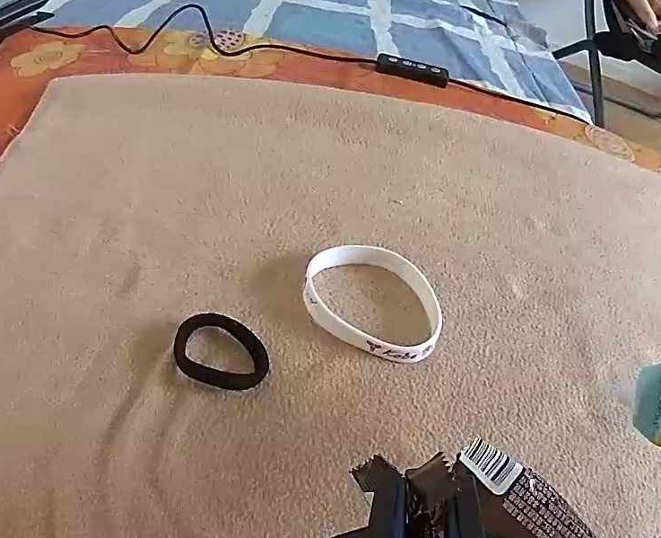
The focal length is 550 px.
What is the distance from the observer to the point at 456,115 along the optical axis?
399 mm

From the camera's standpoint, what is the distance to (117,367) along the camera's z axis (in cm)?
21.5

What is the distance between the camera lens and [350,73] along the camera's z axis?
46.8 cm

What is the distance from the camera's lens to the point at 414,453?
21.0 centimetres

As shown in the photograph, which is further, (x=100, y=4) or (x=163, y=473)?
(x=100, y=4)

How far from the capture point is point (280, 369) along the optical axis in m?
0.23

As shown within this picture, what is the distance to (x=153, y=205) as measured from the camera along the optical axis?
28.7 centimetres

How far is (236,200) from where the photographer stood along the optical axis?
29.9cm

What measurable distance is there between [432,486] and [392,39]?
0.60m

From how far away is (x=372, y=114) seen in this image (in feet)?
1.24

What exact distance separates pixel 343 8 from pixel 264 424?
2.007ft

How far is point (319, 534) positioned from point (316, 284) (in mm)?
122

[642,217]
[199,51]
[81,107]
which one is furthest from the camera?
[199,51]

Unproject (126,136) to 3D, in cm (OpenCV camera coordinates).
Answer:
(-12.9, -8.5, 32.7)

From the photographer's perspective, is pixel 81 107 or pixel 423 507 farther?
pixel 81 107

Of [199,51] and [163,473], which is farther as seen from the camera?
[199,51]

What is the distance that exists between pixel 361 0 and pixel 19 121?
52.1cm

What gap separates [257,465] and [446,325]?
0.12 meters

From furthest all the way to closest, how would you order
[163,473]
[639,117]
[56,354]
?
[639,117]
[56,354]
[163,473]

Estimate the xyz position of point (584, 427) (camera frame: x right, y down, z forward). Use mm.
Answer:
(117, 72, 230)

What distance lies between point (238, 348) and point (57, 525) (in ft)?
0.34

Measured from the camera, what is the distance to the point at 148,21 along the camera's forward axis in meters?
0.56

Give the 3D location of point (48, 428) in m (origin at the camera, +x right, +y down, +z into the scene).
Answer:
(-0.113, 0.057, 0.191)
